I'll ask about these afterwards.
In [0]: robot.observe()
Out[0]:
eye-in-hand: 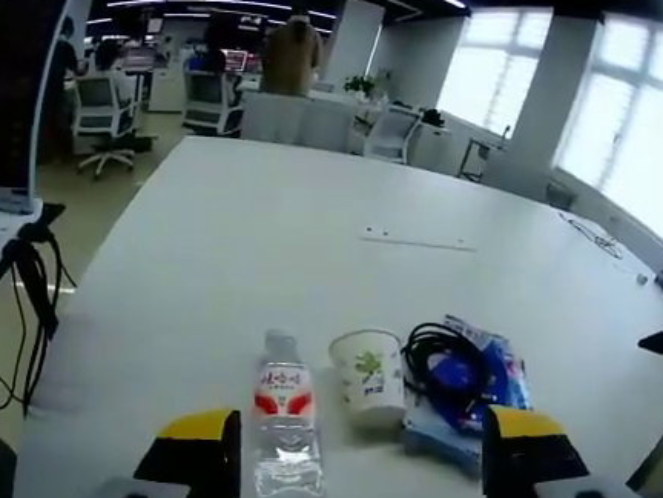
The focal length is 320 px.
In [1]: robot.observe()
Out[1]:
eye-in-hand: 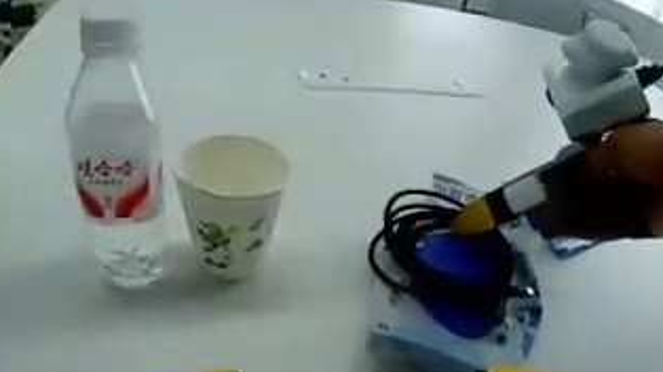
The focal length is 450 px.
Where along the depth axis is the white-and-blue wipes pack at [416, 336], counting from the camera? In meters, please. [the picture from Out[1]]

0.260 meters.

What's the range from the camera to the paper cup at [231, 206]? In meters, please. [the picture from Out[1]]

0.246 meters.

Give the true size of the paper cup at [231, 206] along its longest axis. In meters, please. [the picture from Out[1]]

0.089 meters.

